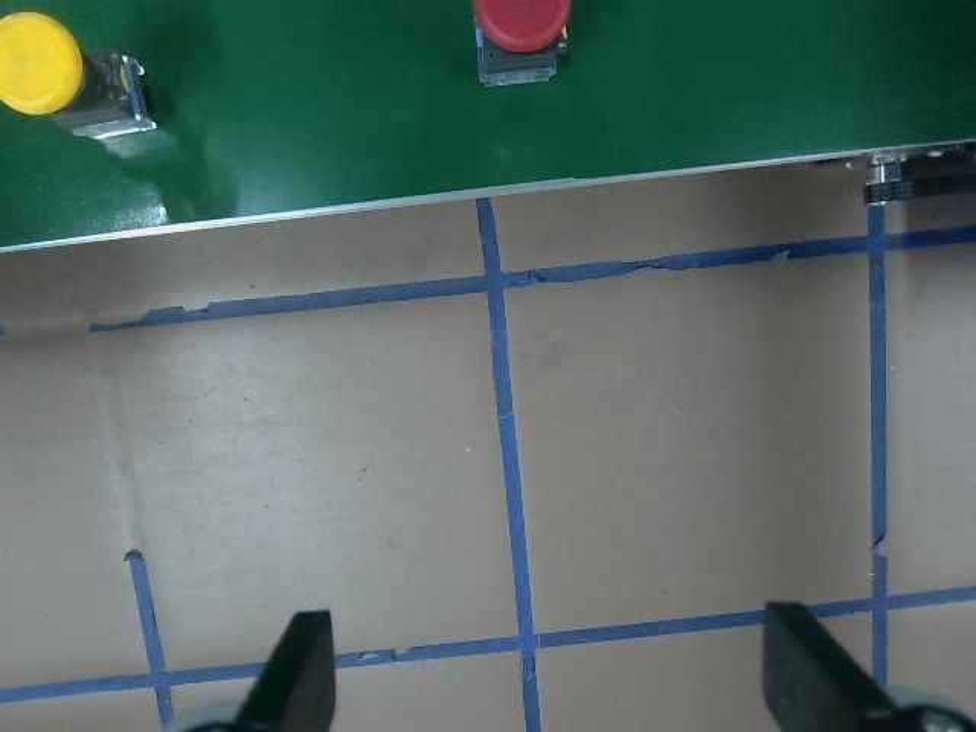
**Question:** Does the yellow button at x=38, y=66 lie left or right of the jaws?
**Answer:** Left, that's it.

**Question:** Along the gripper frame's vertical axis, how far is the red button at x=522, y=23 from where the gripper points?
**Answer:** It's 19 centimeters up.

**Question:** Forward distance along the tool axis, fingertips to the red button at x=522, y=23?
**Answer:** About 17 centimeters, forward only.

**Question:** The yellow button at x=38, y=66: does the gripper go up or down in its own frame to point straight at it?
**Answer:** Move up.

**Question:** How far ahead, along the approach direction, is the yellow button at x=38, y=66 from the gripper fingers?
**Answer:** Roughly 15 centimeters ahead of the tips.

